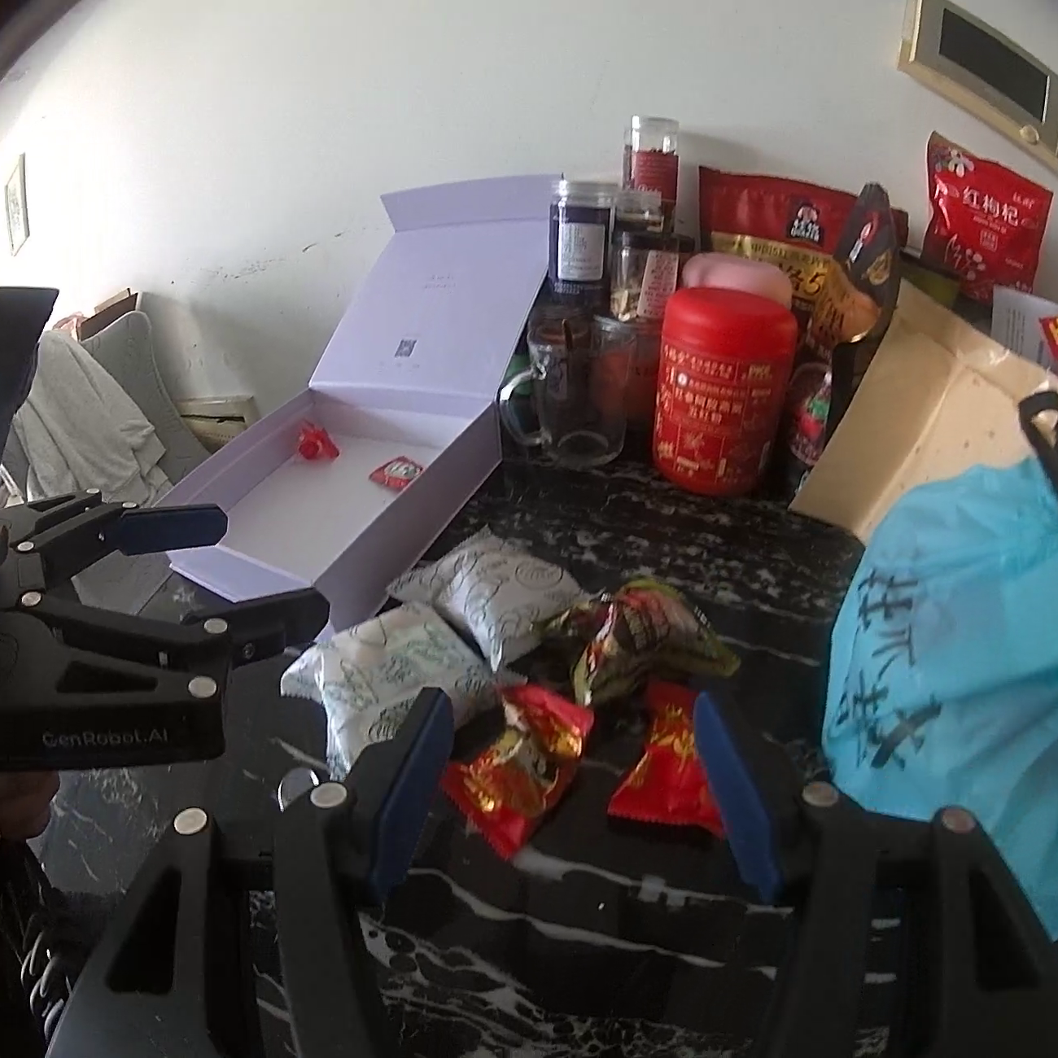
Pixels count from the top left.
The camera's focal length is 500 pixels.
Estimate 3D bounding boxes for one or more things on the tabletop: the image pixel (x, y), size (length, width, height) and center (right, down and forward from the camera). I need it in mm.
- green snack packet: [644, 628], [85, 52, 52], [57, 61, 244] mm

